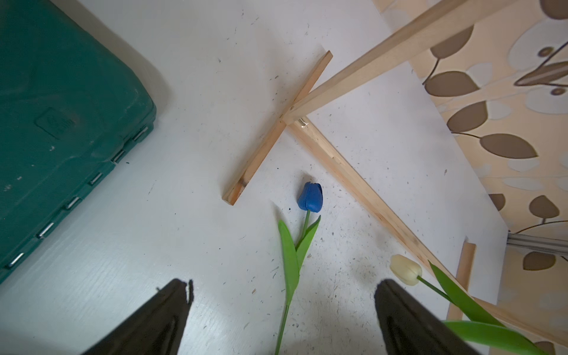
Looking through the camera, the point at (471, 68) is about 427 millimeters away.
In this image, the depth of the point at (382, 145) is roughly 401 millimeters.
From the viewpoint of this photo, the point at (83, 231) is 190 millimeters away.
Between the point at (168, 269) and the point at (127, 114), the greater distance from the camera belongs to the point at (168, 269).
